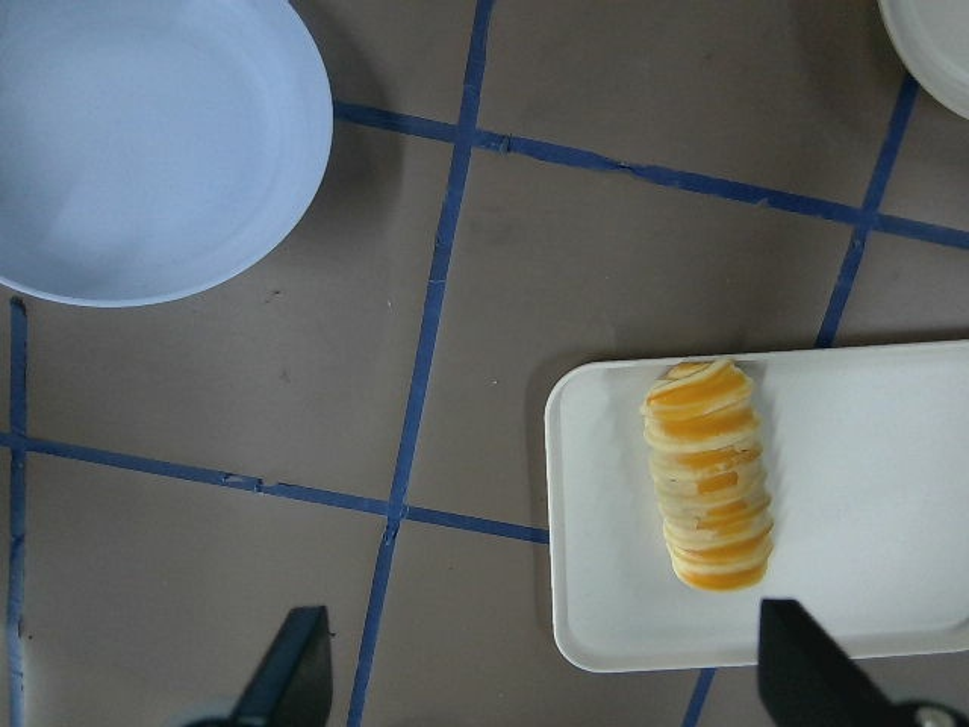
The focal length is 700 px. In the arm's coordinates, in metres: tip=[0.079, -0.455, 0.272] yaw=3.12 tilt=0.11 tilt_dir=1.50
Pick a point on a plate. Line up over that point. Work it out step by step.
Plate: at (866, 424)
Where the gripper would land: (510, 358)
Gap right in the image ≈ 0.221 m
Gap up in the image ≈ -0.047 m
Image right, in the arm's axes = (cos(yaw), sin(yaw)) = (cos(3.12), sin(3.12)) = (-1.000, 0.022)
Image up, in the arm's axes = (-sin(yaw), cos(yaw)) = (-0.022, -1.000)
Move = gap right × image right + gap up × image up = 0.221 × (-1.000, 0.022) + (-0.047) × (-0.022, -1.000) = (-0.220, 0.052) m
New position = tip + move = (0.079, -0.455) + (-0.220, 0.052) = (-0.141, -0.403) m
Distance to move = √((-0.220)² + 0.052²) = 0.226 m
Already lined up (within 0.02 m)? 0.226 ≥ 0.02, so no
